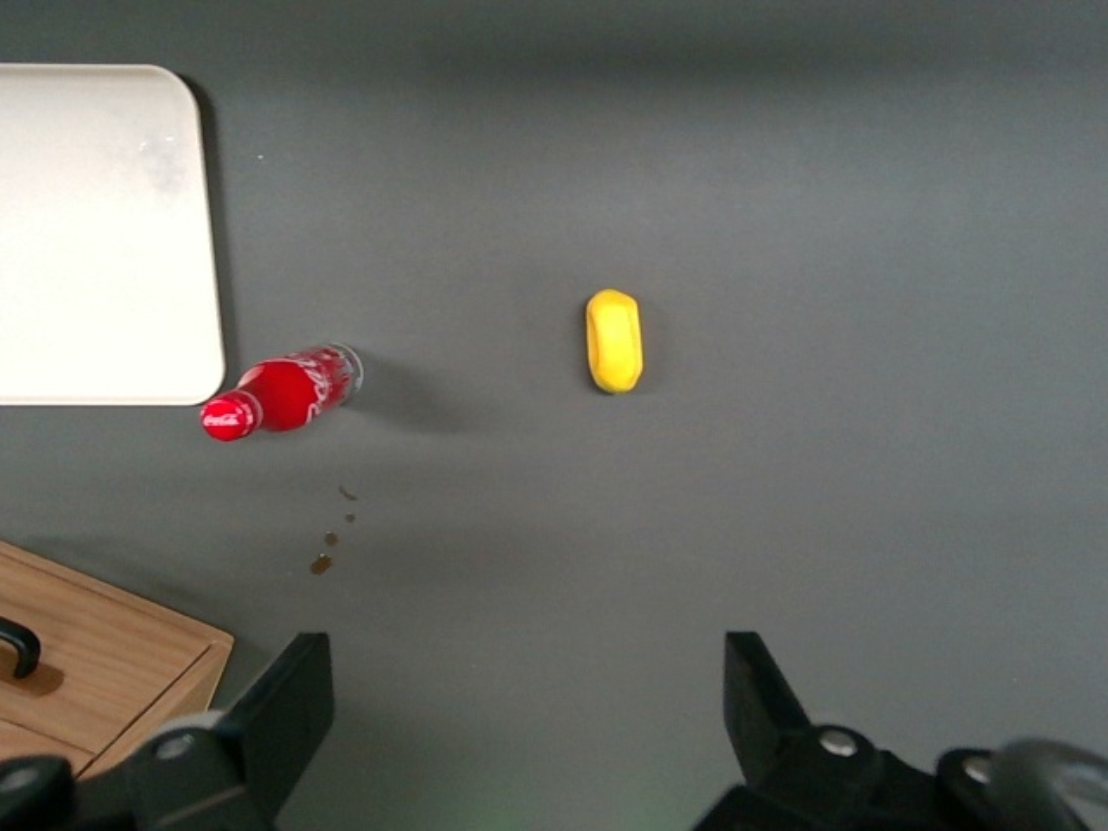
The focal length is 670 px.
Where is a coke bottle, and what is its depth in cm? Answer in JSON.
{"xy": [279, 395], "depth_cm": 43.4}
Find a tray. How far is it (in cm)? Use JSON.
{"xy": [96, 236], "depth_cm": 54.6}
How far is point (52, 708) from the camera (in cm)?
46.9
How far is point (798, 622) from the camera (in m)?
0.622
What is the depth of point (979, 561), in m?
0.611
